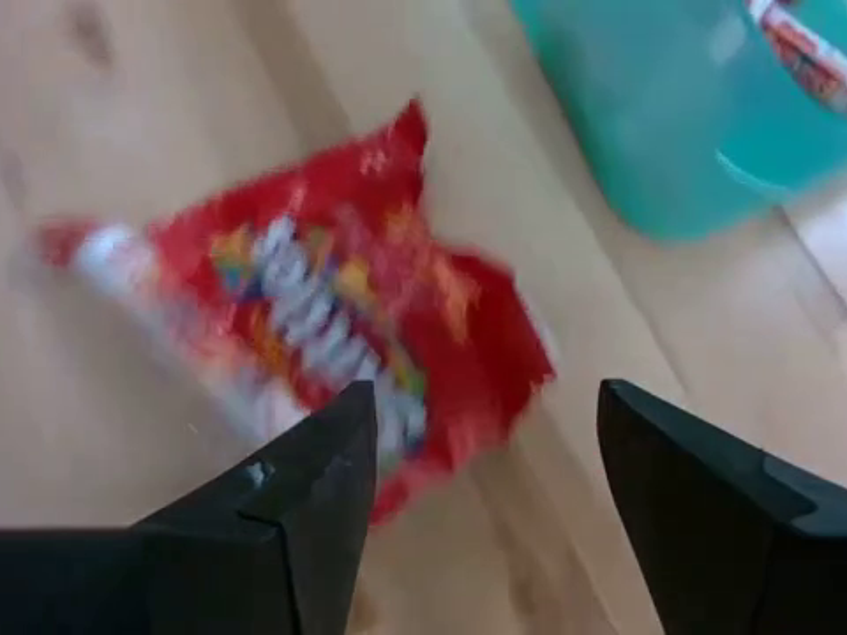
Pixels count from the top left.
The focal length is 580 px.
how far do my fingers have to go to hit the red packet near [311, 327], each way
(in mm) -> left 40, up 10, forward 19
